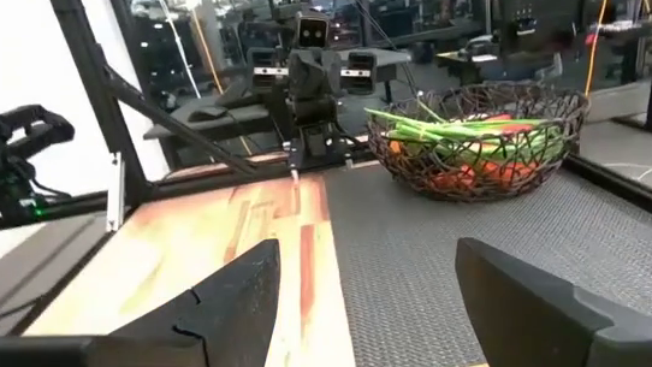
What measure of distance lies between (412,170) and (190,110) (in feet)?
3.411

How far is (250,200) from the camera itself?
27.23 inches

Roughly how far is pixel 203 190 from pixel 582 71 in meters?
3.970

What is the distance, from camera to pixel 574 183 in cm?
52.7

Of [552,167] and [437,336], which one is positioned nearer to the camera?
[437,336]

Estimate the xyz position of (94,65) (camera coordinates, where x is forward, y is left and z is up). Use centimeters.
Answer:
(67.8, 39.9, 20.3)

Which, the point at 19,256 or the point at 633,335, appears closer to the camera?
the point at 633,335

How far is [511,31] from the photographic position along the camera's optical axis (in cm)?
218.7

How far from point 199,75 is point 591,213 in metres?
3.748

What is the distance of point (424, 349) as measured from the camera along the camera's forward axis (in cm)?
31.8

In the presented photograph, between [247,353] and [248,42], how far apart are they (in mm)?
3877

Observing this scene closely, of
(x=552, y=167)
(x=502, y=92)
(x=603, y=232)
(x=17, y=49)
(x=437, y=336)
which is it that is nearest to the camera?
(x=437, y=336)

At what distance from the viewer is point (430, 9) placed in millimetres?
3685

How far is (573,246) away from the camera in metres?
0.403

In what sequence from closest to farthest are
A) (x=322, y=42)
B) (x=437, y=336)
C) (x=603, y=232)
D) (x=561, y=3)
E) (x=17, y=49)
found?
(x=437, y=336)
(x=603, y=232)
(x=322, y=42)
(x=561, y=3)
(x=17, y=49)

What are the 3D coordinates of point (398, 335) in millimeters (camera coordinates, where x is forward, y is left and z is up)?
(337, -64, -133)

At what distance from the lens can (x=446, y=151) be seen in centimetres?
48.2

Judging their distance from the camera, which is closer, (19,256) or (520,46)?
(19,256)

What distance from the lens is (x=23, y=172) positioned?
768 millimetres

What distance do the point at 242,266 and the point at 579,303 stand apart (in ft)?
0.214

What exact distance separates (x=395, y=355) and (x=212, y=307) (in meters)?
0.288

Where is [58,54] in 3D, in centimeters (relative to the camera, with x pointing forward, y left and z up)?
(308.6, 209.5, 100.6)

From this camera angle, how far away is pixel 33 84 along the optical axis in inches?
112.30
